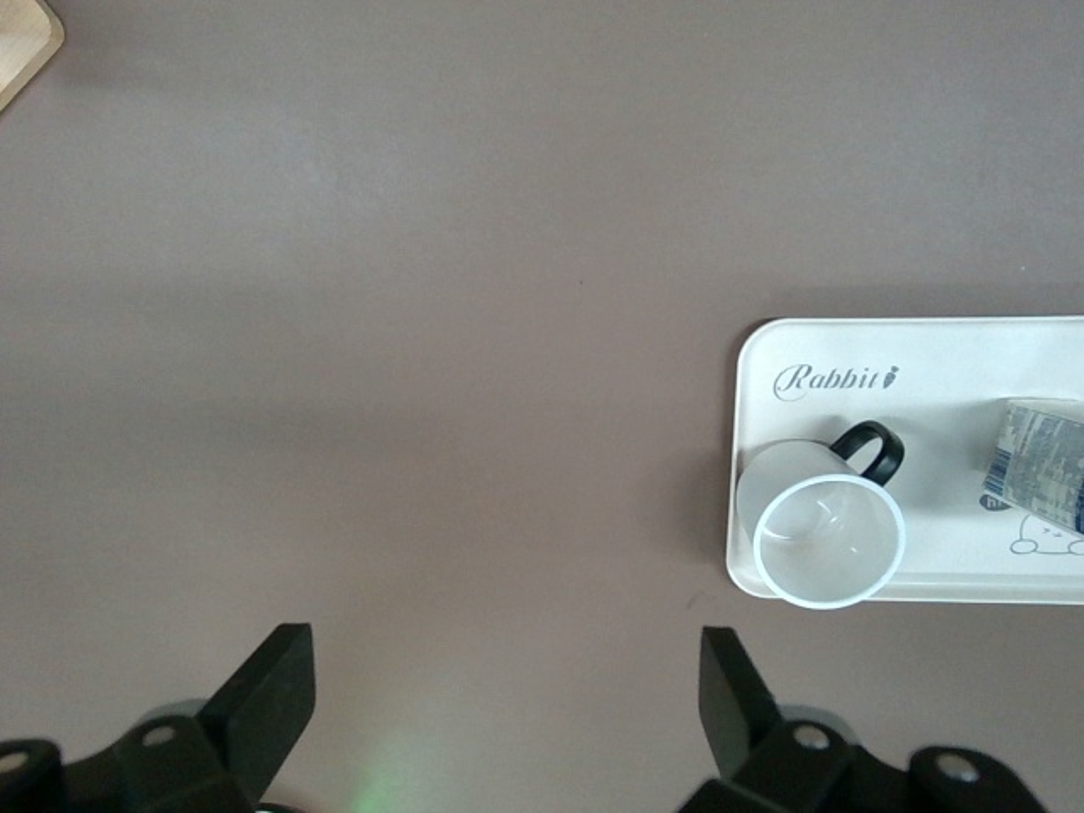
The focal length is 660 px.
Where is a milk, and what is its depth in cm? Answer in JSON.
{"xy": [1039, 463], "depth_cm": 41.8}
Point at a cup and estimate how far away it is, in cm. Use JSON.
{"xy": [824, 536], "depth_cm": 50.0}
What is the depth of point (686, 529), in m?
0.517
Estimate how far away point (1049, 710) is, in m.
0.530
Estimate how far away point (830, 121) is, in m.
0.430
